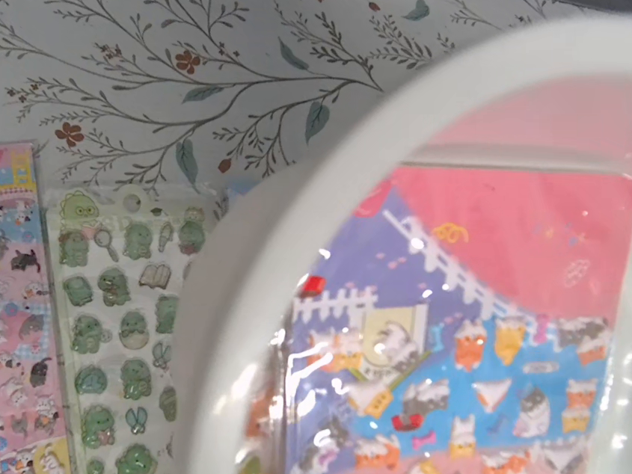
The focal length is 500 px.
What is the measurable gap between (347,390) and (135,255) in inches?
7.19

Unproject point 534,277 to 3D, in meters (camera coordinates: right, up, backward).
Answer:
(0.048, -0.010, -0.132)

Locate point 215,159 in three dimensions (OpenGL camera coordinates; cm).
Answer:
(-6.3, 4.3, -30.4)

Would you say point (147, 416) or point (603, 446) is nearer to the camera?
point (603, 446)

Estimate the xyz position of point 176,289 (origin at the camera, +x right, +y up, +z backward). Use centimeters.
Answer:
(-7.7, -2.7, -26.6)

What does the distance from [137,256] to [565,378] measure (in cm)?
20.0

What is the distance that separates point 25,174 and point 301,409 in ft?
0.706

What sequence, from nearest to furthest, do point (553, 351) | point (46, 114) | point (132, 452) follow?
point (553, 351), point (132, 452), point (46, 114)

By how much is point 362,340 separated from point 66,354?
179 millimetres

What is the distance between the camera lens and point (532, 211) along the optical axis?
0.129m

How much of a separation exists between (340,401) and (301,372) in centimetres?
1.2

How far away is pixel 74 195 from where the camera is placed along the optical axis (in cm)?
25.1

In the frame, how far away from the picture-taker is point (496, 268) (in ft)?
0.415

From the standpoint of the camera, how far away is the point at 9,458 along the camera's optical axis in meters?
0.201

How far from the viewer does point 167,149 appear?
0.959 feet

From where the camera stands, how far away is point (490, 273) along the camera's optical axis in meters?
0.126

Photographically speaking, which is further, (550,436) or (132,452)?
(132,452)

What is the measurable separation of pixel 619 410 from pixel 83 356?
21.0 cm

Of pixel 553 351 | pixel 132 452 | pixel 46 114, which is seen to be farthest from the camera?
pixel 46 114

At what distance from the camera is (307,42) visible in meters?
0.367

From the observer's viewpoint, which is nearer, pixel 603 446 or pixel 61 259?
pixel 603 446

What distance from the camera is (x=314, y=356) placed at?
0.109 metres

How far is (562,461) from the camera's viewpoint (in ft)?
0.474
